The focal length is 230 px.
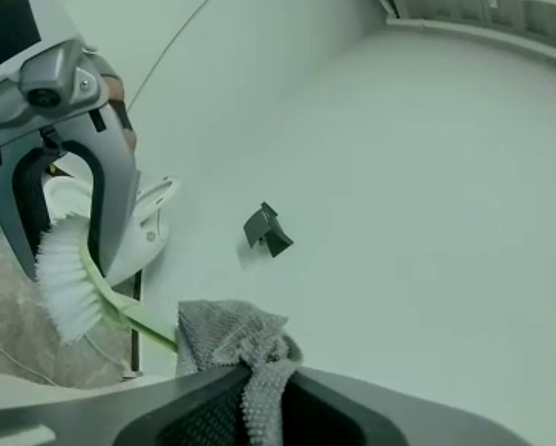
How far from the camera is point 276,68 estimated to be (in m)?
1.496

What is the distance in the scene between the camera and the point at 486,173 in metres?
0.568

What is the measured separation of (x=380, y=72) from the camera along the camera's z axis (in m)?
1.138

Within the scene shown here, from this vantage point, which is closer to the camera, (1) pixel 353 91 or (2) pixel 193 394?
(2) pixel 193 394

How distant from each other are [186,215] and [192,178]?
40.6 centimetres

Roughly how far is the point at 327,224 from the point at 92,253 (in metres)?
0.746

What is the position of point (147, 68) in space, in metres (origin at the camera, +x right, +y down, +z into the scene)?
(-0.815, -1.007, 1.242)

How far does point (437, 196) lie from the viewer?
631mm

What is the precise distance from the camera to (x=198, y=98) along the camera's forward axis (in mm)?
1462

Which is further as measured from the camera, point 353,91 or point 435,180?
point 353,91

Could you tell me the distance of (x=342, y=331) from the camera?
58.2 cm

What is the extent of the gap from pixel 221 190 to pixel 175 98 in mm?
738

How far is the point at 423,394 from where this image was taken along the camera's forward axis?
39.1 cm

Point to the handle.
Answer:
[134,324]

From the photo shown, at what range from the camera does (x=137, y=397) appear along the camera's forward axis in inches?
2.25

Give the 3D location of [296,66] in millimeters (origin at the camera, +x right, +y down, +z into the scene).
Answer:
(132, -1122, 1524)

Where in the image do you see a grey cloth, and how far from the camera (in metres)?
[230,330], 0.106 metres

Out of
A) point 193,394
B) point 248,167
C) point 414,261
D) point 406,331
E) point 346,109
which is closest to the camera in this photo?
point 193,394

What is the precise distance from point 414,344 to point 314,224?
509mm
